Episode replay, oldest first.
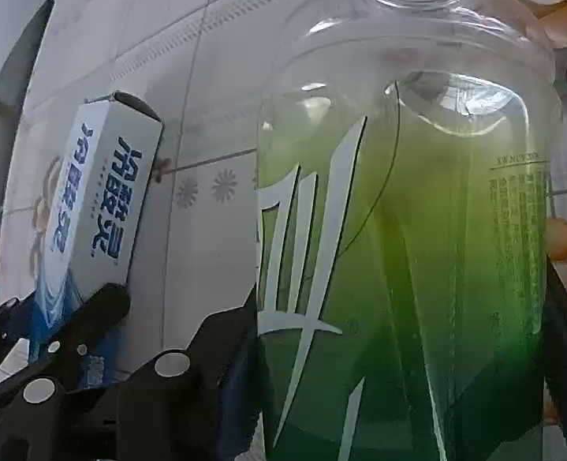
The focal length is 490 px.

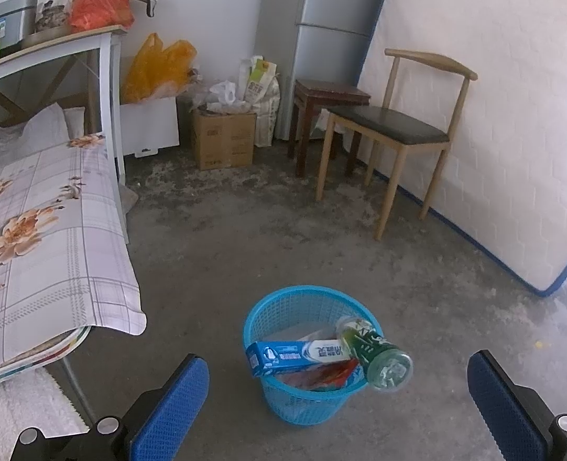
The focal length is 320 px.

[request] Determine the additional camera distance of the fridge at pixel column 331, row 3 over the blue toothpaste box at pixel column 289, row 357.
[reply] 996 mm.
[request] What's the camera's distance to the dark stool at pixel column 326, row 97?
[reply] 1337 mm.
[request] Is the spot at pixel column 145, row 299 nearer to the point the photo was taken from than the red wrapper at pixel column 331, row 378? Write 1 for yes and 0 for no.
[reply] 0
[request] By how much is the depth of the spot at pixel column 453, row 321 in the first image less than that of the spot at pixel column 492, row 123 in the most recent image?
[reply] 979 mm.
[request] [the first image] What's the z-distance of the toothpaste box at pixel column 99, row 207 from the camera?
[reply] 212 mm.
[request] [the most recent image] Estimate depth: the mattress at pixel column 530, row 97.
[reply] 895 mm.
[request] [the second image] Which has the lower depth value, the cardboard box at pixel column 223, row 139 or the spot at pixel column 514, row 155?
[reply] The spot at pixel column 514, row 155.
